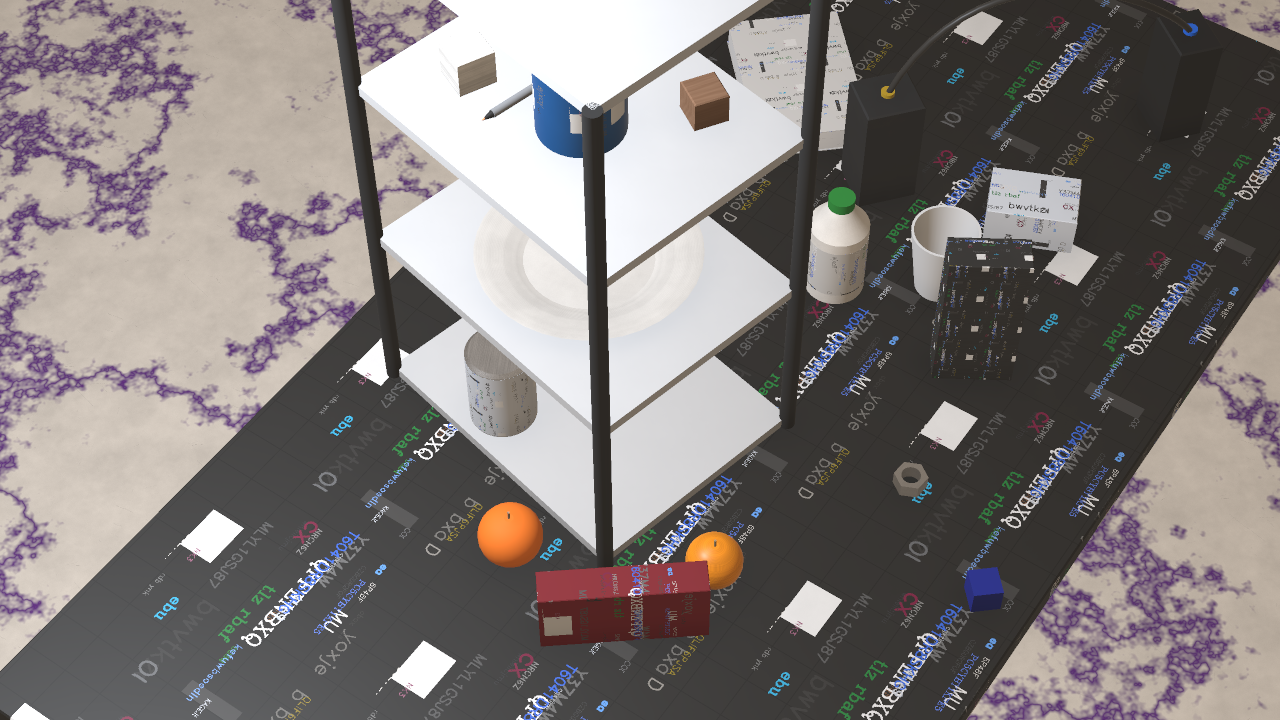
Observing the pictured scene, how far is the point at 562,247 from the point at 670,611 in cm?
43.5

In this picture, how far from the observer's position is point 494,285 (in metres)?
2.257

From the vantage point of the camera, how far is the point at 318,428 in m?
2.454

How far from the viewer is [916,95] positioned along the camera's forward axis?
255.7 cm

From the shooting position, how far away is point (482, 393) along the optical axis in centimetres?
237.2

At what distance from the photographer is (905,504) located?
7.840 feet

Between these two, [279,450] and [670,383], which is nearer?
[670,383]

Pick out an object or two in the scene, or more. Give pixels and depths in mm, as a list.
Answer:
- cube [983, 589]: 2287 mm
- box [981, 307]: 2394 mm

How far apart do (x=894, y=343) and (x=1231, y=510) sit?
3.200 feet

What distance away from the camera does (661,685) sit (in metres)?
2.255

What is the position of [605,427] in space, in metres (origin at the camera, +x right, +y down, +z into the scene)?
(-0.033, 0.065, 2.141)

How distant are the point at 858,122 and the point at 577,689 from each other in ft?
2.471

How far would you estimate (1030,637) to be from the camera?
314.2 cm

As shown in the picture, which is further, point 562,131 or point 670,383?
point 670,383

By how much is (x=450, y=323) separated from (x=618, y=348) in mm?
375

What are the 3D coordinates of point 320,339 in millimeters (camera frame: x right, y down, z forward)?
(-496, -32, 3476)

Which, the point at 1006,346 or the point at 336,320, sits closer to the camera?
the point at 1006,346

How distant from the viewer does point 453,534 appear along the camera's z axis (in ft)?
7.768
